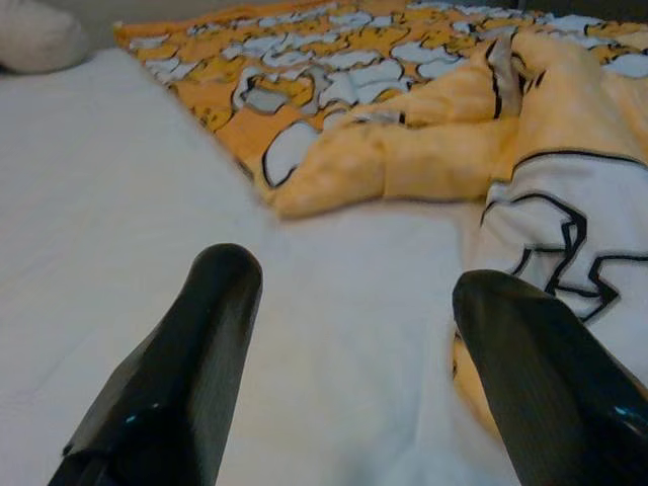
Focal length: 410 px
the spot at (338, 174) observed depth: 36.6cm
depth at the spot at (638, 350): 23.3cm
depth difference (the spot at (184, 131) farther than the spot at (640, 144)): 24.1cm
closest to lens, the spot at (56, 415) or the spot at (78, 293): the spot at (56, 415)
the spot at (535, 221) distance from viewpoint: 28.1cm
